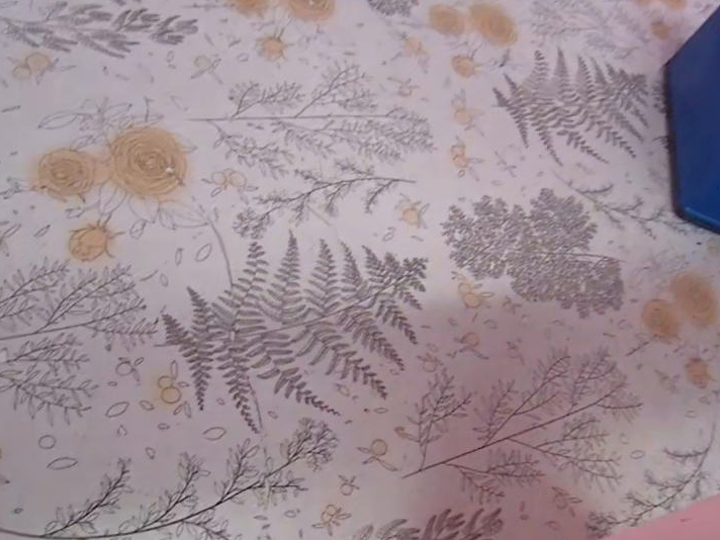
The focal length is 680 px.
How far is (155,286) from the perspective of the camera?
34.5 cm

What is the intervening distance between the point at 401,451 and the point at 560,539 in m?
0.10

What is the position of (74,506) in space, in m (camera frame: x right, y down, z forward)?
(-0.123, 0.096, 0.285)

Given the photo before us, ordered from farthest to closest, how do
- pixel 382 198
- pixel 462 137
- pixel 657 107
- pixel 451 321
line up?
1. pixel 657 107
2. pixel 462 137
3. pixel 382 198
4. pixel 451 321

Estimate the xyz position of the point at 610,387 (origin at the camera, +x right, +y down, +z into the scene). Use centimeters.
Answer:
(15.3, 6.9, 41.1)

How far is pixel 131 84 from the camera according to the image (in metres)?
0.40

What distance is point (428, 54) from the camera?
494mm

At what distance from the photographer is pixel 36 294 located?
0.32 meters

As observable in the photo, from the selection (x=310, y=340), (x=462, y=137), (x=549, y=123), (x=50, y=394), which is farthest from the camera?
(x=549, y=123)

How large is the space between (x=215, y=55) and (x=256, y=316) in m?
0.17

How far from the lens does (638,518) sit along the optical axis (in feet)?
1.23

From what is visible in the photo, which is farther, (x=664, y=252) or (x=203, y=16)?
(x=664, y=252)

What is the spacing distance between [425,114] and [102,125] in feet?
0.67

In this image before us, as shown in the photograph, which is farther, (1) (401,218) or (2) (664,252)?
(2) (664,252)

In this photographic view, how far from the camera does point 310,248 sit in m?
0.39

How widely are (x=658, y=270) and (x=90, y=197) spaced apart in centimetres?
36.7

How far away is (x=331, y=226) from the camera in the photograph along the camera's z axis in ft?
1.30

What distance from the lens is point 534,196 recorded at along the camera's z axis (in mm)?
465

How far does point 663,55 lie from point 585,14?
0.08 metres

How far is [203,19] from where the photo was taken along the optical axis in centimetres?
43.8

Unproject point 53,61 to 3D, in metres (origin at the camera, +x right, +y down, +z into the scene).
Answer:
(-0.168, -0.104, 0.387)

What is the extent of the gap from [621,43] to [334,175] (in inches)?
12.14
